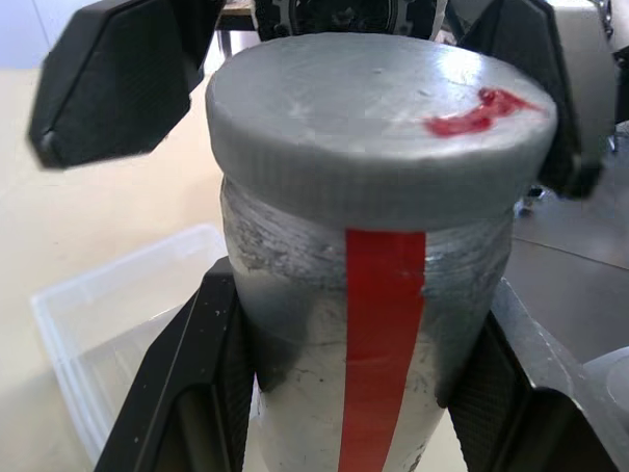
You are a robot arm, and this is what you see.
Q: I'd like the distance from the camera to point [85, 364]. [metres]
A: Maybe 0.218 m.
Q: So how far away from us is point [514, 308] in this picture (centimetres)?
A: Point [514, 308] sits about 6.8 cm away.
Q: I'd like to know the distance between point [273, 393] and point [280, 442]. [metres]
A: About 0.018 m apart.
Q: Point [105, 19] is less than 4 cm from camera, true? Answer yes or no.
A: No.
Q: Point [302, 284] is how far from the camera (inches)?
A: Maybe 2.2 in.
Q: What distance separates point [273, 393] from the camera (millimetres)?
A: It's about 75 mm away.
